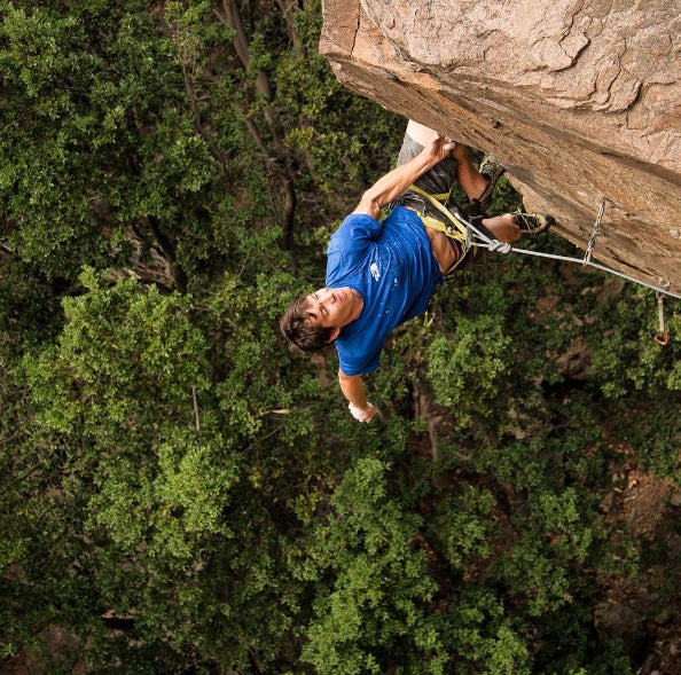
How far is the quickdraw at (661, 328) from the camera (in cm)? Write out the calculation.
Endpoints: (661, 291), (661, 346)
True size ≈ 31.6 cm
Size in the image = 346 - 291 = 55 px
Focal length ≈ 1030 px
Depth = focal length * true size / size in the image = 1030 * 31.6 / 55 = 591.8 cm
